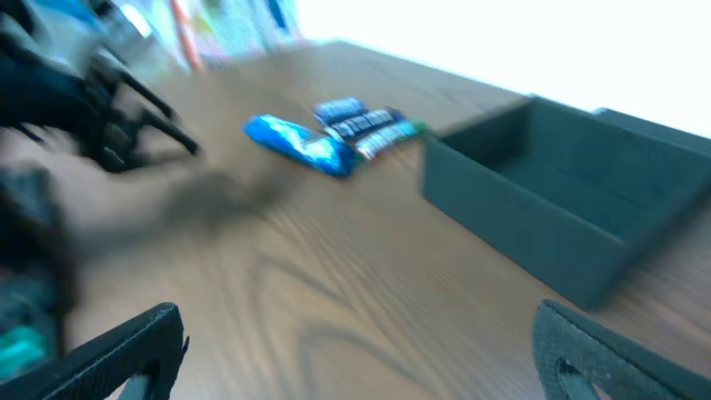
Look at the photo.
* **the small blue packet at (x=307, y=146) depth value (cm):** 45.4
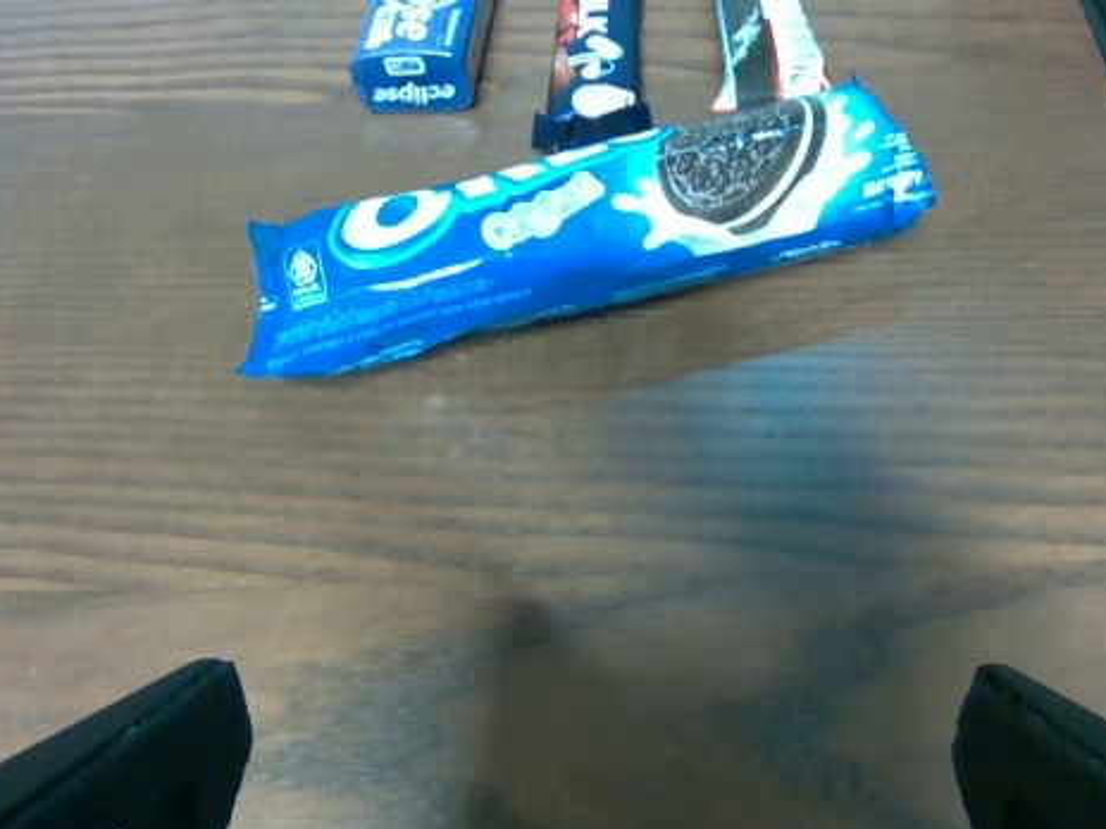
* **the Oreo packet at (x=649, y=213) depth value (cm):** 19.3
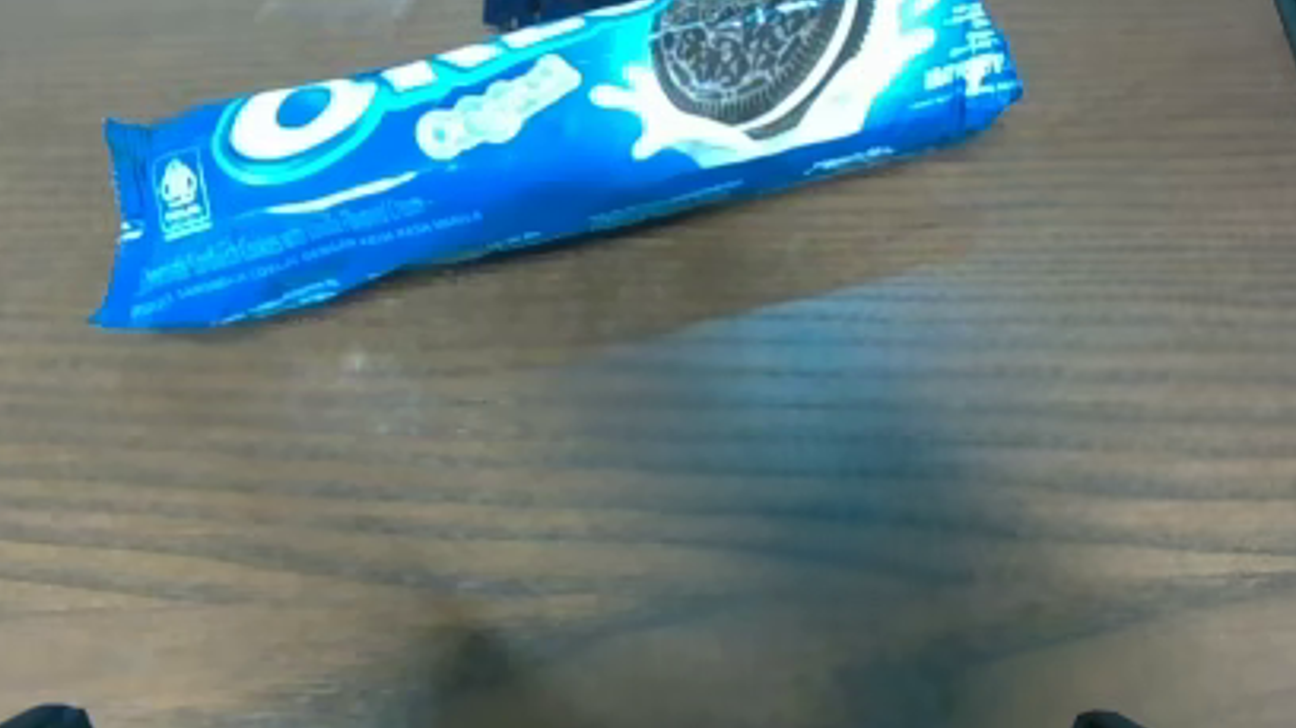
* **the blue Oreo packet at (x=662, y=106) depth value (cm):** 19.3
